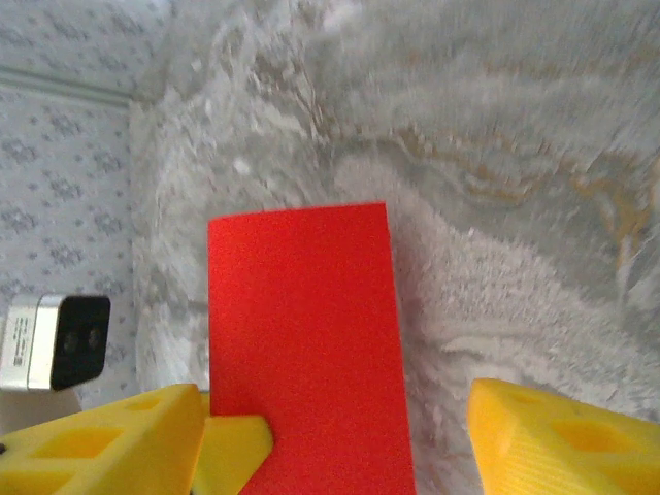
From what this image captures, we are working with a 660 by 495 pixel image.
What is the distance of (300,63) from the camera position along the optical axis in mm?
288

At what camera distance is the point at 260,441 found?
0.17 meters

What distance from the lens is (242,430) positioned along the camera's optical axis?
0.17 m

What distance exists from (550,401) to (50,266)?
2.526 ft

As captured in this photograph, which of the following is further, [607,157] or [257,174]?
[257,174]

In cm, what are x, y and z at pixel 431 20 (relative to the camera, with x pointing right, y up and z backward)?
(5.0, 11.3, -19.8)

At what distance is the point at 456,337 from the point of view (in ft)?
0.61

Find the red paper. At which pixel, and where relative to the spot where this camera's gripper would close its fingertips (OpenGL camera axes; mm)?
(304, 340), offset (-13, -7, -90)

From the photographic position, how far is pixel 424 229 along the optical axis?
0.20 meters

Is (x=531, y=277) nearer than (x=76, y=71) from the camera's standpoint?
Yes

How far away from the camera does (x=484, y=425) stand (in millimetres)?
84

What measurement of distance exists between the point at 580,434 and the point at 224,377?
15.6cm

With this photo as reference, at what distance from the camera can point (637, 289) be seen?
0.13 meters

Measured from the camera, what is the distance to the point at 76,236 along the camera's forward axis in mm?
685

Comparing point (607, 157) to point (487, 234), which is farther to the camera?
point (487, 234)

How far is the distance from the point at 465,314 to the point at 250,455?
0.11 m

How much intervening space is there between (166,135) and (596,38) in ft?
1.71

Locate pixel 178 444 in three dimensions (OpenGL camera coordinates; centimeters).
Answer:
(-3.0, -3.9, -8.0)
